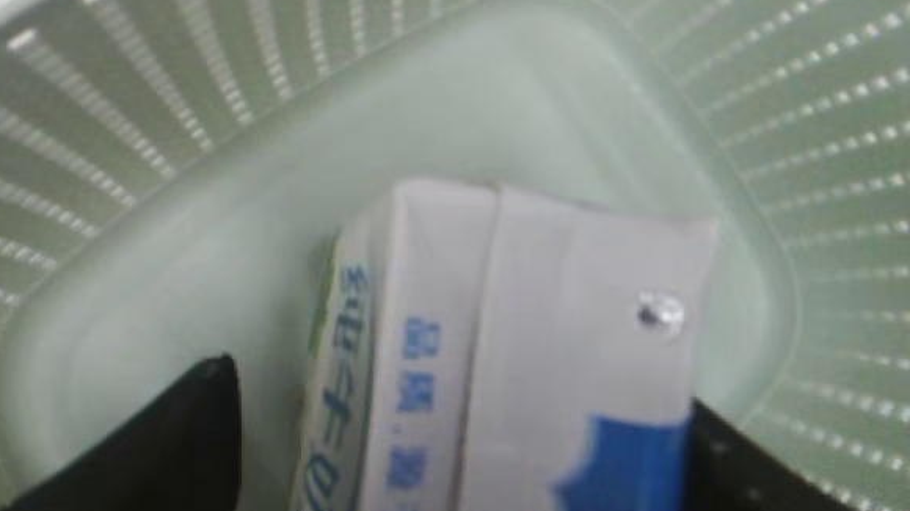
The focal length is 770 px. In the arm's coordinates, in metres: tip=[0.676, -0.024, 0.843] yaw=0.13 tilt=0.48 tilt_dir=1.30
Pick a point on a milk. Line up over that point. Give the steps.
Milk: pixel (502, 392)
Where the gripper would land: (426, 419)
Error right in the image ≈ -0.002 m
Error up in the image ≈ 0.010 m
Image right, in the arm's axes = (cos(yaw), sin(yaw)) = (cos(0.13), sin(0.13)) = (0.992, 0.130)
Image up, in the arm's axes = (-sin(yaw), cos(yaw)) = (-0.130, 0.992)
Move = error right × image right + error up × image up = -0.002 × (0.992, 0.130) + 0.010 × (-0.130, 0.992) = (-0.003, 0.010) m
Target = tip + move = (0.676, -0.024) + (-0.003, 0.010) = (0.673, -0.014) m
Distance to move = √((-0.003)² + 0.010²) = 0.010 m
Already lined up (within 0.02 m)? 0.010 < 0.02, so yes
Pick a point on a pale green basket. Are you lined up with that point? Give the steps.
Pale green basket: pixel (143, 140)
Where the gripper would land: (426, 419)
Error right in the image ≈ -0.050 m
Error up in the image ≈ 0.049 m
Image right, in the arm's axes = (cos(yaw), sin(yaw)) = (cos(0.13), sin(0.13)) = (0.992, 0.130)
Image up, in the arm's axes = (-sin(yaw), cos(yaw)) = (-0.130, 0.992)
Move = error right × image right + error up × image up = -0.050 × (0.992, 0.130) + 0.049 × (-0.130, 0.992) = (-0.056, 0.042) m
Target = tip + move = (0.676, -0.024) + (-0.056, 0.042) = (0.620, 0.018) m
Distance to move = √((-0.056)² + 0.042²) = 0.070 m
Lined up (within 0.02 m)? 0.070 ≥ 0.02, so no
